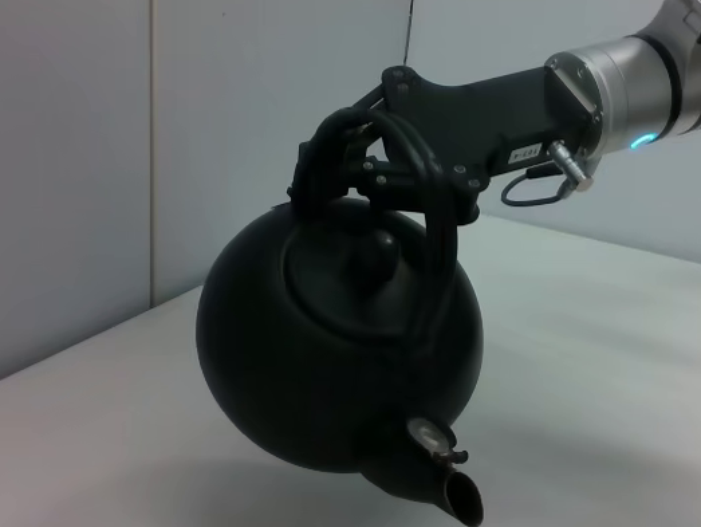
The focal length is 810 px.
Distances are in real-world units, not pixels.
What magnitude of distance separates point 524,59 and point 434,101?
1.674ft

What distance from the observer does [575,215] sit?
858 millimetres

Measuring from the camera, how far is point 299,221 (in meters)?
0.330

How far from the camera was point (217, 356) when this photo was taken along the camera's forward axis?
314mm

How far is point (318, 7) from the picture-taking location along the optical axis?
0.703 metres

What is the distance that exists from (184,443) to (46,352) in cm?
14.0

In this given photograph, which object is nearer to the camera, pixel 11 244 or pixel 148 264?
pixel 11 244

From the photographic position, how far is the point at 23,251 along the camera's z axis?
497 mm

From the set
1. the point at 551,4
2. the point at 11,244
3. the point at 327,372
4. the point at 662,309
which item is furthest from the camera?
the point at 551,4

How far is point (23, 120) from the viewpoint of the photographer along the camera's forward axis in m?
0.472

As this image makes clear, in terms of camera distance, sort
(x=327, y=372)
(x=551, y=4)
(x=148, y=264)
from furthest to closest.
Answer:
(x=551, y=4) > (x=148, y=264) > (x=327, y=372)

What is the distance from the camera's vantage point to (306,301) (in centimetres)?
30.6

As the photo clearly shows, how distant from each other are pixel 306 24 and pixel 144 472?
41.6 cm

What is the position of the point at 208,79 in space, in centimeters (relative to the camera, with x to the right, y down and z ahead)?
(-10.4, -13.5, 60.3)

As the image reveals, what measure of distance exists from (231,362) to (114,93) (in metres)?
0.281

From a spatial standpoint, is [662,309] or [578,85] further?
[662,309]

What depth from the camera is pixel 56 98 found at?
48.8 cm

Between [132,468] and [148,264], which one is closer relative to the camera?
[132,468]

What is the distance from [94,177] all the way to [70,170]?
21mm

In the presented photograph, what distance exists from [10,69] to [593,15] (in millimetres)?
550

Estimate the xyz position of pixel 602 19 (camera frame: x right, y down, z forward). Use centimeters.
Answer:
(24.1, -23.4, 78.4)

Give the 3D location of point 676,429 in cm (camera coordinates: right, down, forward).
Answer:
(20.3, 10.4, 50.9)

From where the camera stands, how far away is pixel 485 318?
644mm
